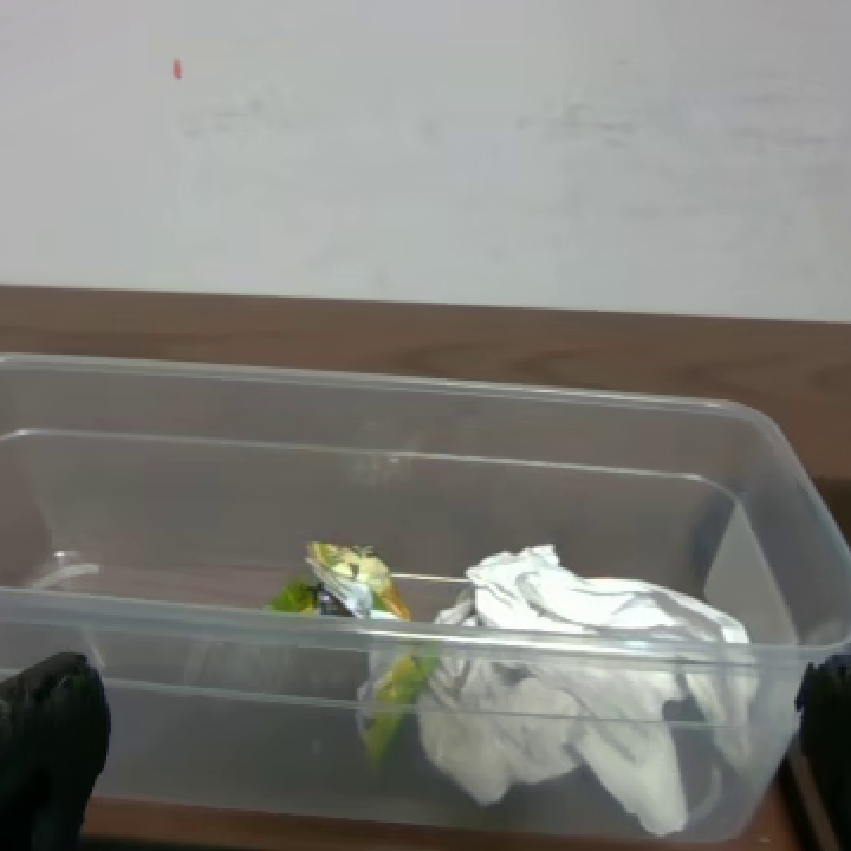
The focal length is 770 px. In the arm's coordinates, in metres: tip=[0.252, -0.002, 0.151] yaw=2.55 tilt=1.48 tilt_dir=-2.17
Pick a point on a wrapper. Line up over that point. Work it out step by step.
Wrapper: at (353, 589)
Going straight down, the gripper lands: below the image
Offset right in the image ≈ -0.029 m
Offset up in the image ≈ 0.141 m
Image right, in the arm's axes = (cos(yaw), sin(yaw)) = (cos(2.55), sin(2.55)) = (-0.830, 0.558)
Image up, in the arm's axes = (-sin(yaw), cos(yaw)) = (-0.558, -0.830)
Move = offset right * image right + offset up * image up = -0.029 * (-0.830, 0.558) + 0.141 * (-0.558, -0.830) = (-0.055, -0.133) m
Target = tip + move = (0.252, -0.002) + (-0.055, -0.133) = (0.197, -0.135) m
Distance to move = sqrt((-0.055)^2 + (-0.133)^2) = 0.144 m
Lined up before the move (within 0.02 m)? 0.144 >= 0.02, so no
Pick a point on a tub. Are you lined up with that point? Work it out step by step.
Tub: at (282, 473)
Going straight down, the gripper lands: below the image
Offset right in the image ≈ -0.065 m
Offset up in the image ≈ 0.201 m
Image right, in the arm's axes = (cos(yaw), sin(yaw)) = (cos(2.55), sin(2.55)) = (-0.830, 0.558)
Image up, in the arm's axes = (-sin(yaw), cos(yaw)) = (-0.558, -0.830)
Move = offset right * image right + offset up * image up = -0.065 * (-0.830, 0.558) + 0.201 * (-0.558, -0.830) = (-0.058, -0.203) m
Target = tip + move = (0.252, -0.002) + (-0.058, -0.203) = (0.194, -0.205) m
Distance to move = sqrt((-0.058)^2 + (-0.203)^2) = 0.211 m
Lined up (within 0.02 m)? 0.211 >= 0.02, so no
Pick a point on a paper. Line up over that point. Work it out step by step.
Paper: at (589, 674)
Going straight down, the gripper lands: below the image
Offset right in the image ≈ 0.040 m
Offset up in the image ≈ 0.071 m
Image right, in the arm's axes = (cos(yaw), sin(yaw)) = (cos(2.55), sin(2.55)) = (-0.830, 0.558)
Image up, in the arm's axes = (-sin(yaw), cos(yaw)) = (-0.558, -0.830)
Move = offset right * image right + offset up * image up = 0.040 * (-0.830, 0.558) + 0.071 * (-0.558, -0.830) = (-0.073, -0.037) m
Target = tip + move = (0.252, -0.002) + (-0.073, -0.037) = (0.179, -0.039) m
Distance to move = sqrt((-0.073)^2 + (-0.037)^2) = 0.082 m
Lined up before the move (within 0.02 m)? 0.082 >= 0.02, so no
